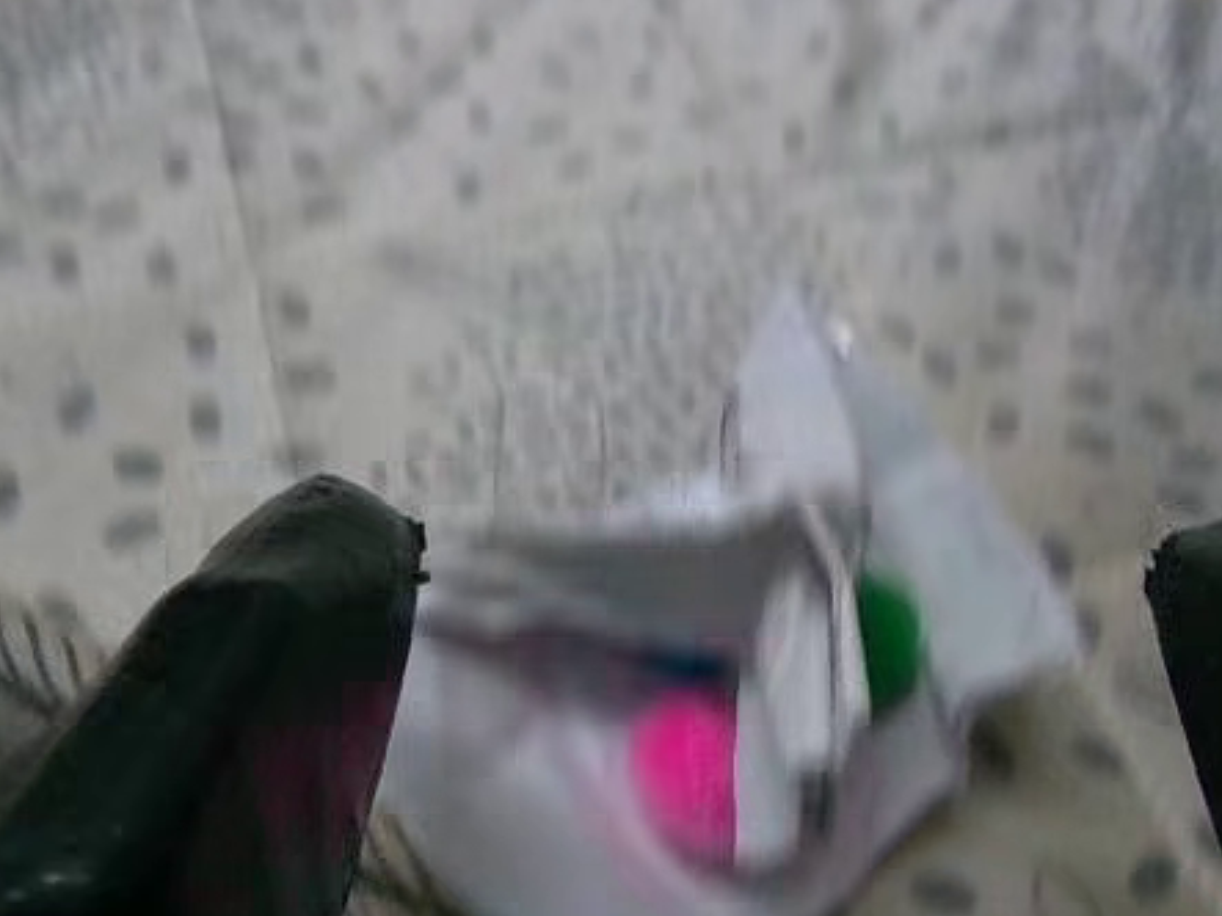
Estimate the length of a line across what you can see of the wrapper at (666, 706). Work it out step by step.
Real span ~ 9.5 cm
Opposite edges: (432, 874), (982, 481)
Span in pixels = sqrt((982 - 432)**2 + (874 - 481)**2) = 676 px
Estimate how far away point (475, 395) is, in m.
0.179
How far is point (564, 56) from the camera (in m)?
0.235
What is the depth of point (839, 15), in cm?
25.4
